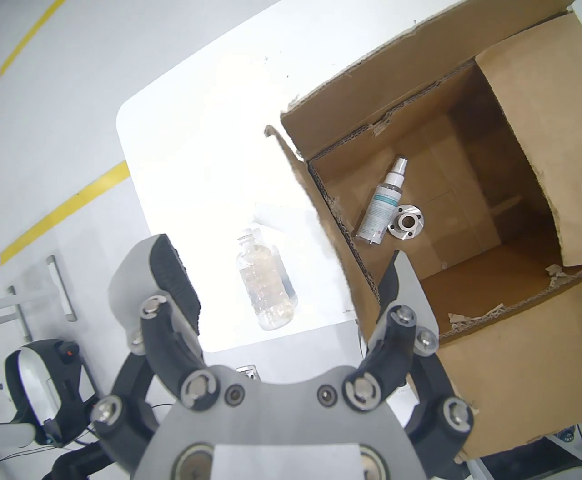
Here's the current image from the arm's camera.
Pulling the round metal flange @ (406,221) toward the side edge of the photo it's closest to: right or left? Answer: right
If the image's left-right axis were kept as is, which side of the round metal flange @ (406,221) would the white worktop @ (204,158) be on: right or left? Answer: left
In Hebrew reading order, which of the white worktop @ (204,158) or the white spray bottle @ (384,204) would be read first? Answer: the white spray bottle
